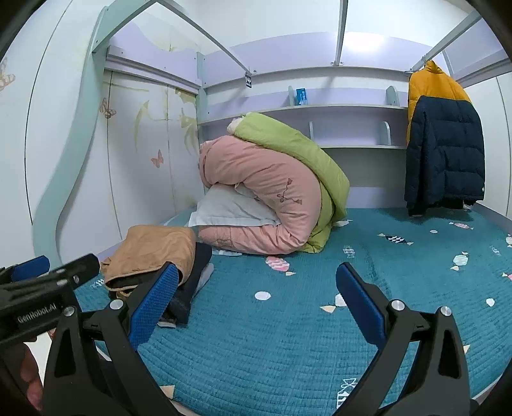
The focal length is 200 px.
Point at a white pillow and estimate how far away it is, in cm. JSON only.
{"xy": [230, 211], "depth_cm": 74.0}
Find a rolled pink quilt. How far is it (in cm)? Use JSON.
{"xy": [265, 198], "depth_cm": 70.9}
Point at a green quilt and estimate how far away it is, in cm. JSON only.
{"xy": [304, 160], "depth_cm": 72.4}
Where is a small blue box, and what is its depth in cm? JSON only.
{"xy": [301, 96], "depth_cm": 100.5}
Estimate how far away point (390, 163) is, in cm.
102.3
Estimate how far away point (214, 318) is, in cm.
41.5
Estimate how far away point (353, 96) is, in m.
0.97
